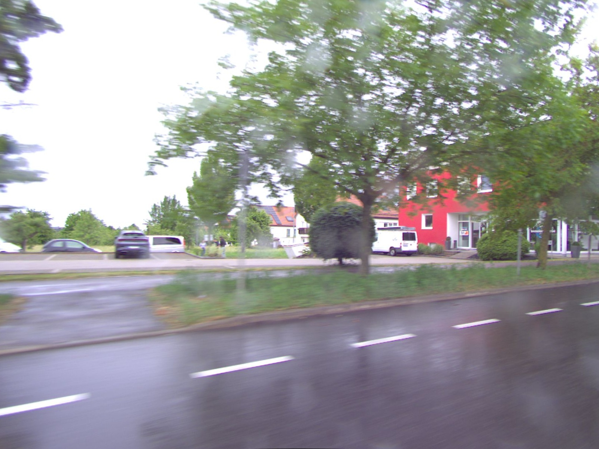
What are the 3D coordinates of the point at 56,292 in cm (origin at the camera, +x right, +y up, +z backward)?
(-485, -131, -739)

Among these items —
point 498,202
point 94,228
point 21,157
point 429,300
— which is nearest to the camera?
point 21,157

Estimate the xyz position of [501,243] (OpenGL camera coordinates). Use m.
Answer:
(13.18, -1.16, -23.99)

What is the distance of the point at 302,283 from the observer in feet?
25.3

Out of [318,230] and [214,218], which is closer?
[214,218]

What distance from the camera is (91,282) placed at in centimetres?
885

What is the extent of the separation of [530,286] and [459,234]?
24564 mm

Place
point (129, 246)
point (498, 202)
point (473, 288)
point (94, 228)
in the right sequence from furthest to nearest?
point (94, 228) > point (129, 246) > point (498, 202) > point (473, 288)

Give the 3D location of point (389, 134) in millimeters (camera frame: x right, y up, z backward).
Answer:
(1607, 1538, -6567)

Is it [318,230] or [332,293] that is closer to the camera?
[332,293]

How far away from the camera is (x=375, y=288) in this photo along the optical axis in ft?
24.1

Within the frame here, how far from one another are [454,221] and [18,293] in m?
31.6

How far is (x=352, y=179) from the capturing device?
789cm

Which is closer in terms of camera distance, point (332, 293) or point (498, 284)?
point (332, 293)

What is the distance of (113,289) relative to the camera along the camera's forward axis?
7.73 meters

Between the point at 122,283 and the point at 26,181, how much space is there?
3.11 meters

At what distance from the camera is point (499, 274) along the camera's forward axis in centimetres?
1014

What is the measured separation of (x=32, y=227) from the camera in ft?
96.6

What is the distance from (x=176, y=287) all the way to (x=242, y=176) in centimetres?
279

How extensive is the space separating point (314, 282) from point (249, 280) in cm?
132

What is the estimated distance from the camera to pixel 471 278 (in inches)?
368

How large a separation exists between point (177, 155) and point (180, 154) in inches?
6.4

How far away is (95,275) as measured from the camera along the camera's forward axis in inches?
397
